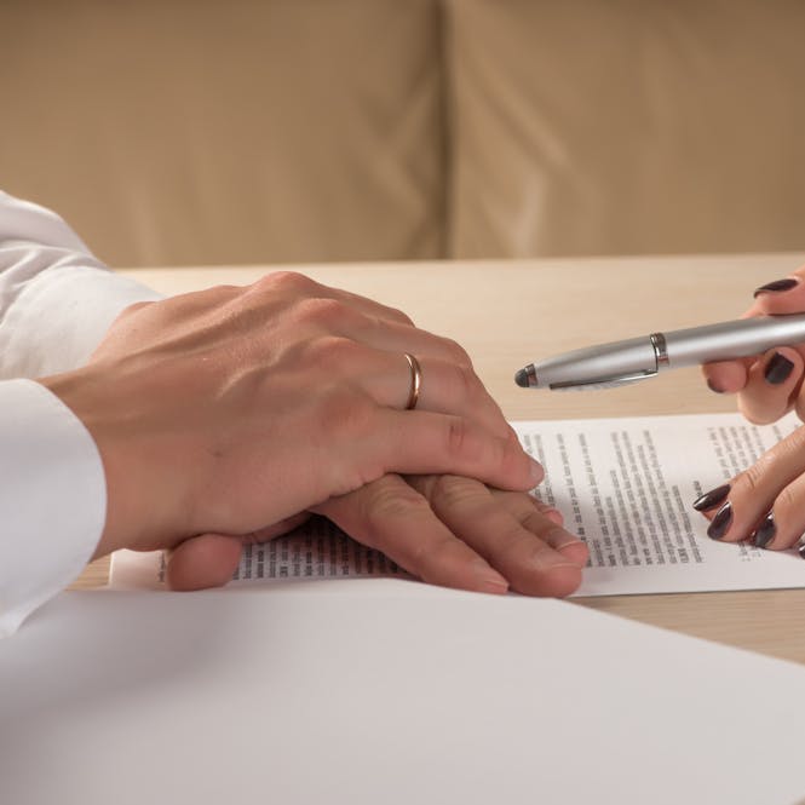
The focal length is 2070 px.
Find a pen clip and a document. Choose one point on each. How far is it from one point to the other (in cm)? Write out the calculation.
Pen clip: at (603, 381), depth ≈ 74.5 cm
Document: at (631, 517), depth ≈ 68.1 cm
Offset across the image ≈ 4.6 cm
Depth offset = 74.5 - 68.1 = 6.4 cm
Straight-line distance = √(offset across the image² + depth offset²) = √(4.6² + 6.4²) = 7.9 cm
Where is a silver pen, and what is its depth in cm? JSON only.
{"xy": [673, 350], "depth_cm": 74.6}
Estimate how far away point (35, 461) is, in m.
0.601
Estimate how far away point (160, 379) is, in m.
0.644
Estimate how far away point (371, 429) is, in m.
0.664
